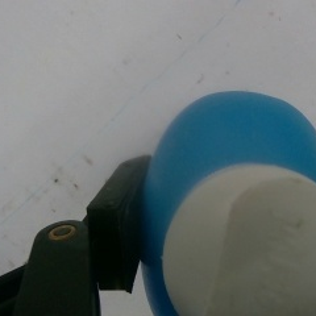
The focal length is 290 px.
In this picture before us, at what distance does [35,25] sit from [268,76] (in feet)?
0.64

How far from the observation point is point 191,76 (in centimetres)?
23.0

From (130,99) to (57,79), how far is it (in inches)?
2.47

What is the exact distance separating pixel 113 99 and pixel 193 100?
6.4 centimetres

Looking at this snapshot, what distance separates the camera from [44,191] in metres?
0.25

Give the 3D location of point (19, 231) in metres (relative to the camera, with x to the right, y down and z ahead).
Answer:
(-0.115, 0.062, 0.259)

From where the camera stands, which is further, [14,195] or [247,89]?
[14,195]

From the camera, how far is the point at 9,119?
0.26 m

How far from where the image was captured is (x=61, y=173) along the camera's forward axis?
250mm

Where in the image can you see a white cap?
(262,242)

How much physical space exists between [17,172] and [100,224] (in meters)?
0.21

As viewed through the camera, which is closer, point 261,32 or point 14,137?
point 261,32

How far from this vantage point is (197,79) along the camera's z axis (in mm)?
229

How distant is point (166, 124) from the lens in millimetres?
235

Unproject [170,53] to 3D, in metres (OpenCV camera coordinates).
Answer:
(0.011, -0.085, 0.232)

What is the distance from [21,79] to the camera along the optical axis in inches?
9.92

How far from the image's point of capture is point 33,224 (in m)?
0.26
